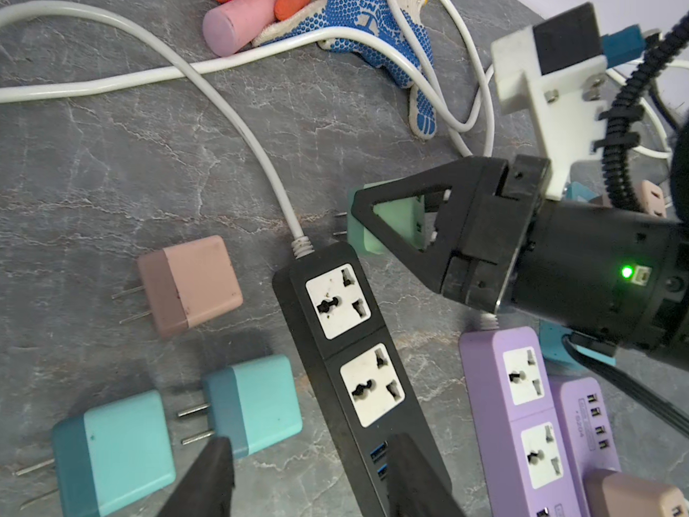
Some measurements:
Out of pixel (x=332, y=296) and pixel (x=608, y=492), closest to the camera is pixel (x=332, y=296).
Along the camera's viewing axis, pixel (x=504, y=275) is 16 cm out.
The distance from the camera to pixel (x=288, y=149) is 26 cm.
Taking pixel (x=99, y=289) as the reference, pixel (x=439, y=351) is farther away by 10 cm.
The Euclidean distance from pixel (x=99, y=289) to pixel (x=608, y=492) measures 35 cm.
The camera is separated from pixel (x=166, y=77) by 22 cm.
